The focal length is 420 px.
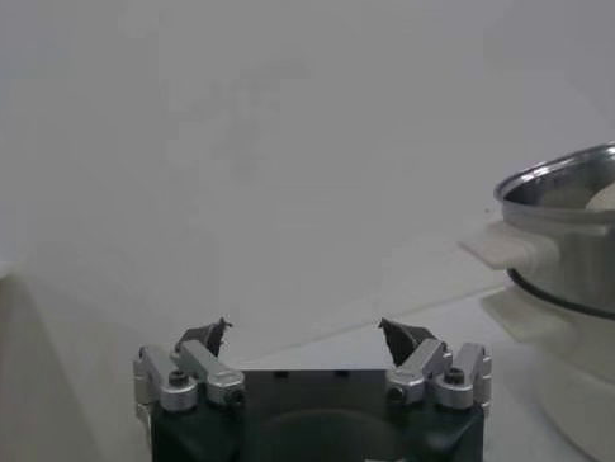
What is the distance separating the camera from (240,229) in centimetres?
64.7

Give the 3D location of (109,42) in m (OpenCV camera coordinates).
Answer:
(-0.279, -0.264, 0.567)

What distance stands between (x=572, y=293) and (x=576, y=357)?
0.189 feet

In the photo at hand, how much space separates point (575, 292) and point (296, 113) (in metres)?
0.435

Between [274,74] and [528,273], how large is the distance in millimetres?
431

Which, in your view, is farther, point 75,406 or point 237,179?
point 75,406

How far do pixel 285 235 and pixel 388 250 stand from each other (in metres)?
0.168

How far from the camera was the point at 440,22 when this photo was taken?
24.28 inches

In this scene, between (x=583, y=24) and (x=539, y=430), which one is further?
(x=583, y=24)

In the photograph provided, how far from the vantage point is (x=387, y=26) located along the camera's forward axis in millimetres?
609

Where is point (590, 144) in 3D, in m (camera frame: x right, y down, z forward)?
(0.451, -0.139, 0.690)

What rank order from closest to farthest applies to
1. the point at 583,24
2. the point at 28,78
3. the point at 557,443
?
the point at 557,443
the point at 28,78
the point at 583,24

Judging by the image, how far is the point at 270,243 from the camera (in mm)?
657

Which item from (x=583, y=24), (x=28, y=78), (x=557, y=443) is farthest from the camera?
(x=583, y=24)

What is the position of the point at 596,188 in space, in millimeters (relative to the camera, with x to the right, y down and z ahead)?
(288, -42, 432)

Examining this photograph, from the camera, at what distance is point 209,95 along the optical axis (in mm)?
599

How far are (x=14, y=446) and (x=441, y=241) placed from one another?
81.4 centimetres

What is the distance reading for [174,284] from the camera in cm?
65.4

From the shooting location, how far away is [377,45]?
2.010 feet

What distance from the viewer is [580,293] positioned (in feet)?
0.984

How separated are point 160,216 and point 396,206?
0.367 m

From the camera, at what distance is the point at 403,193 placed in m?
0.665

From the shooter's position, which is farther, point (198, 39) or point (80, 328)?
point (80, 328)
